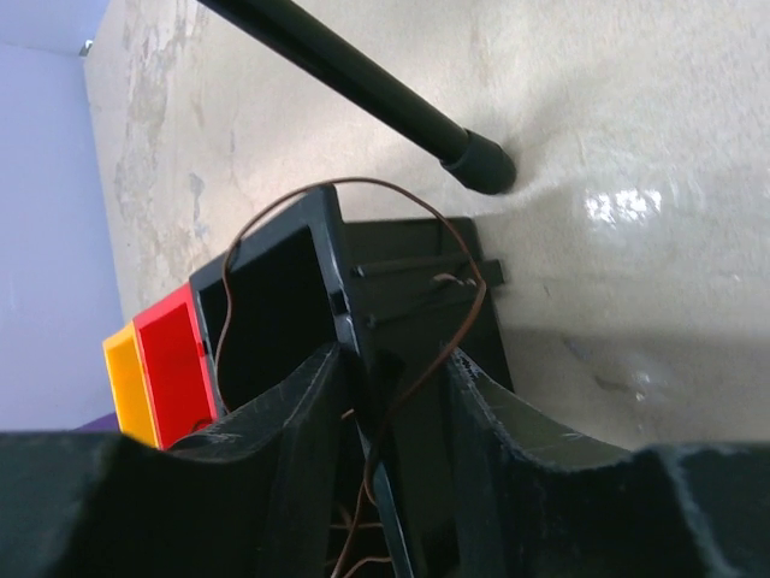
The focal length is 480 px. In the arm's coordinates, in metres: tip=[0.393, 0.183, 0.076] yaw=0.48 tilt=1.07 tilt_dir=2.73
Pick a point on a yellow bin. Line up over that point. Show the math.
Yellow bin: at (122, 352)
Spot straight below the gripper: (405, 350)
Error right in the picture ~ -0.347 m
Error up in the picture ~ -0.063 m
Picture right, in the arm's axes = (cos(yaw), sin(yaw)) = (cos(0.48), sin(0.48)) = (0.887, 0.462)
Picture up, in the arm's axes = (-sin(yaw), cos(yaw)) = (-0.462, 0.887)
Move = error right * picture right + error up * picture up = -0.347 * (0.887, 0.462) + (-0.063) * (-0.462, 0.887) = (-0.279, -0.216) m
New position = tip + move = (0.393, 0.183) + (-0.279, -0.216) = (0.114, -0.033) m
Length of the move = sqrt((-0.279)**2 + (-0.216)**2) = 0.353 m
Already lined up (within 0.02 m)? 0.353 >= 0.02, so no
